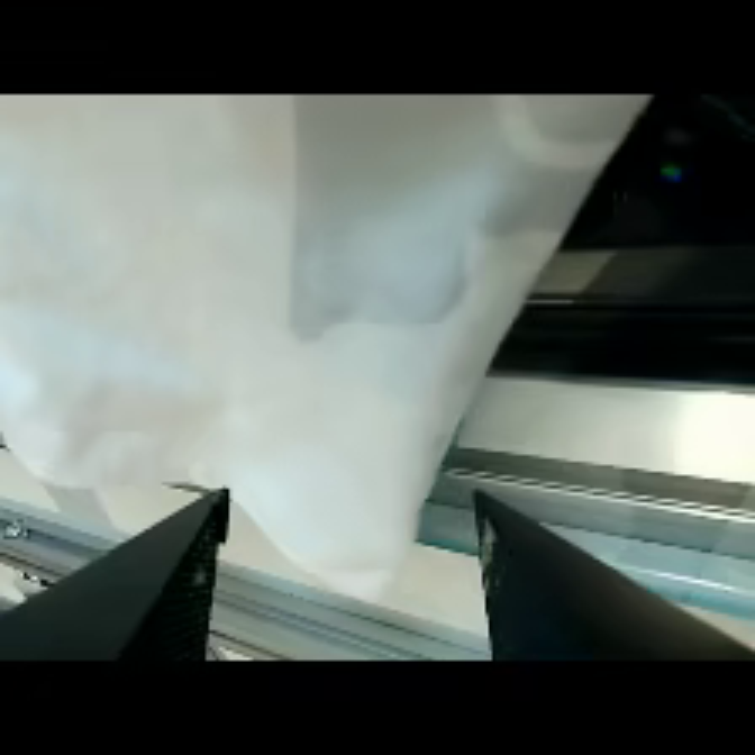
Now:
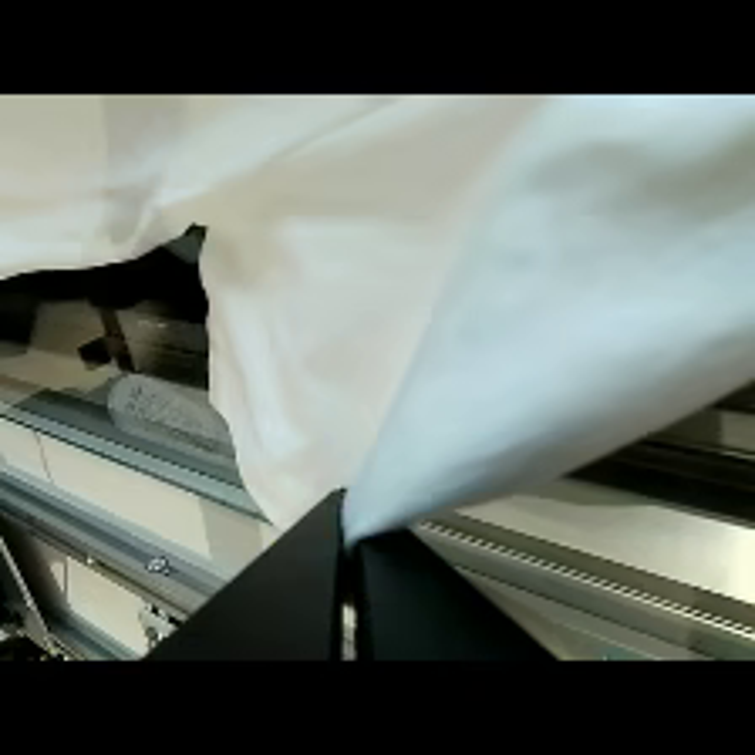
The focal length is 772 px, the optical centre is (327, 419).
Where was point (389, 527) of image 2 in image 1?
on the gripper
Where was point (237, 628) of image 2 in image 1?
on the gripper
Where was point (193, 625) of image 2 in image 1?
on the gripper
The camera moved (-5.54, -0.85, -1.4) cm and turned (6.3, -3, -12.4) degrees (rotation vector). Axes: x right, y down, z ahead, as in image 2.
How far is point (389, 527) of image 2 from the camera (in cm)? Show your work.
Same point in image 1: it moves with the camera, so can't triangulate
Depth ~ 14.0 cm
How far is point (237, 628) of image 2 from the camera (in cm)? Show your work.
Same point in image 1: it moves with the camera, so can't triangulate
Depth ~ 10.4 cm
